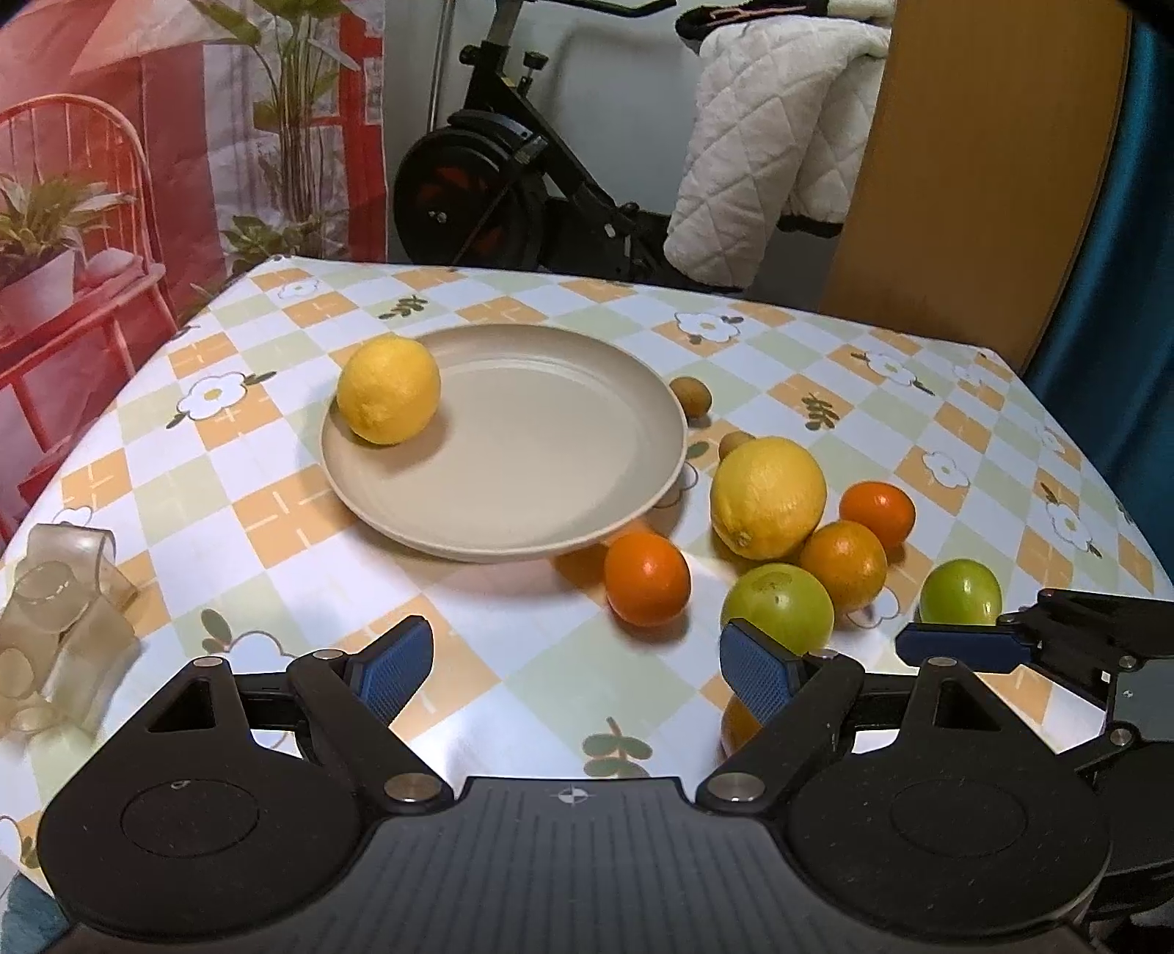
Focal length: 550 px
- What are the coordinates, in centimetres, of the yellow lemon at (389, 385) in a camera-centered frame with axes x right, y down, z forward?
= (-9.1, -5.5, 25.8)
